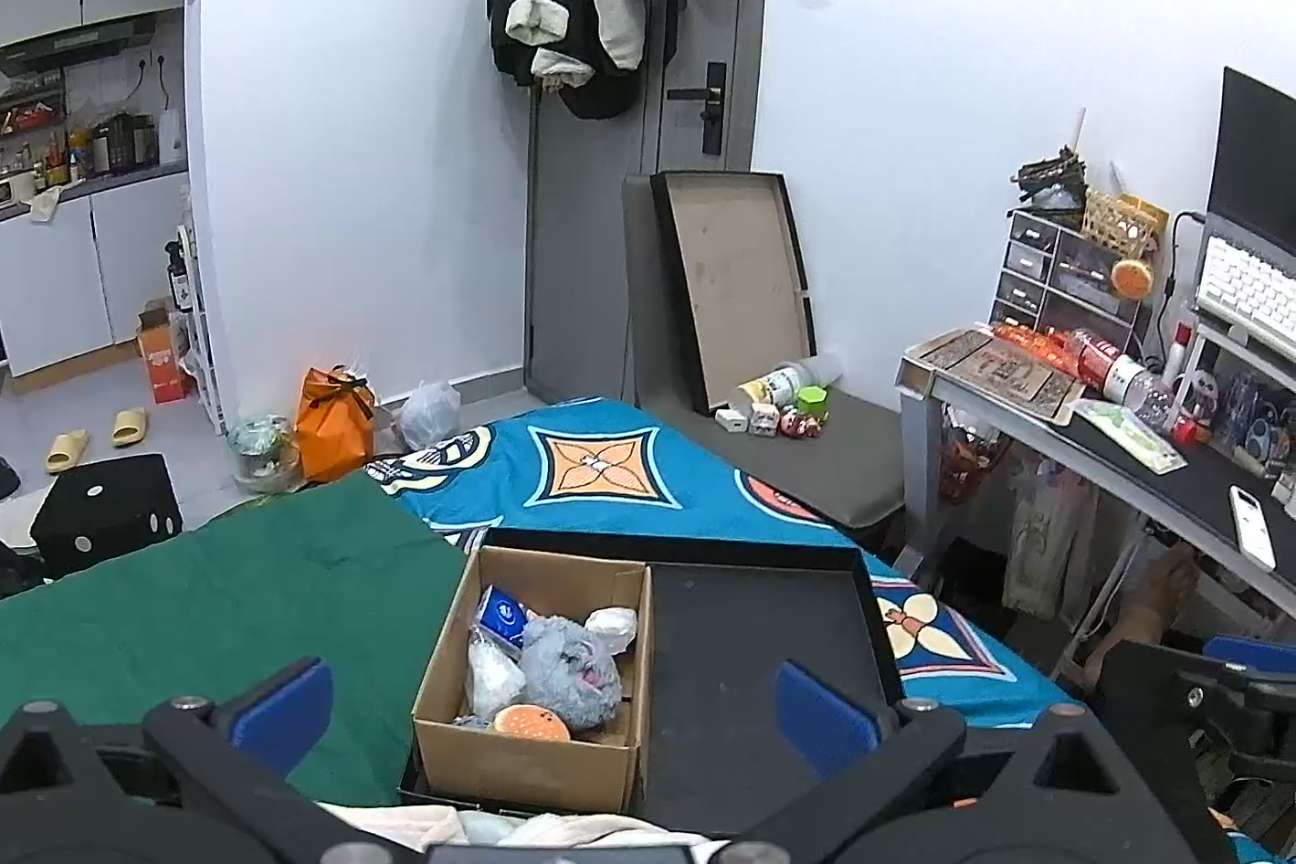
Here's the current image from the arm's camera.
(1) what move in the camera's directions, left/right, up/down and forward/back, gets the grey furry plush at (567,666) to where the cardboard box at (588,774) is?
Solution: 0.5 inches to the right / 2.1 inches down / 3.7 inches back
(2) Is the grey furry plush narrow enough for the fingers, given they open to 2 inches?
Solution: nope
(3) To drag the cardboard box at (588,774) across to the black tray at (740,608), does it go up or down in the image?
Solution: up
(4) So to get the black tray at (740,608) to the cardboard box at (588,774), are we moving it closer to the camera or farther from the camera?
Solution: closer
